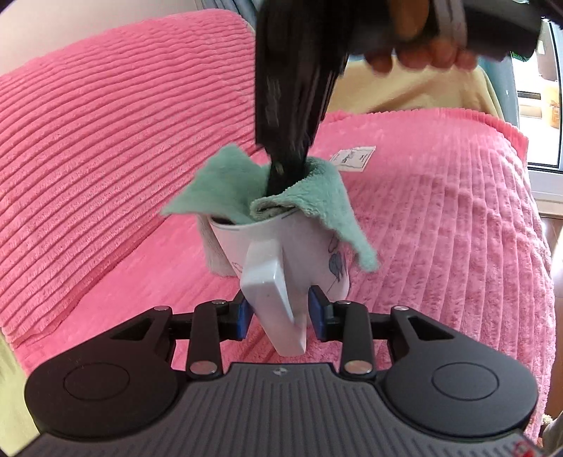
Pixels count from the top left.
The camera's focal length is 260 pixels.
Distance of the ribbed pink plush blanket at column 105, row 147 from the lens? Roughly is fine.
Its depth is about 32 cm.
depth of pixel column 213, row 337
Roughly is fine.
The camera is 8 cm from pixel column 213, row 337.
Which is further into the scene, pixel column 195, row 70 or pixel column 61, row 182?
Pixel column 195, row 70 is deeper.
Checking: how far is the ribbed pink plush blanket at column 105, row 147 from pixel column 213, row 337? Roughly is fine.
That's roughly 39 cm.
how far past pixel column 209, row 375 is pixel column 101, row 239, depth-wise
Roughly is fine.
It's 28 cm deeper.
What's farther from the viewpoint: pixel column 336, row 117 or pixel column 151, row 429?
Pixel column 336, row 117.
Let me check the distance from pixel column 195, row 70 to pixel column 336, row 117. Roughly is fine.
My estimate is 42 cm.
